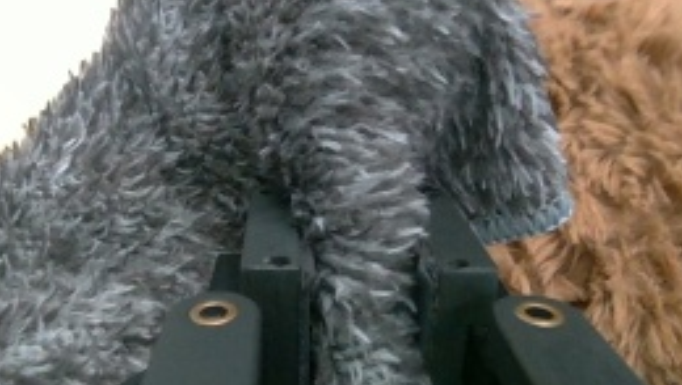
**Which one is closer up, point <489, 66> or point <460, 276>?**
point <460, 276>

**So is the grey cloth at pixel <318, 82> further from the camera than 0.04 m, would you say? Reply YES or NO.**
YES

**Less than 0.04 m between the lens and point <302, 166>? Reply YES or NO.**
NO

**I want to know how far point <415, 150> is from the camera. I need it in m. Just the number.**
0.10

**From where this photo was taken, how far away is point <531, 116> (m)? Just the number.**
0.10

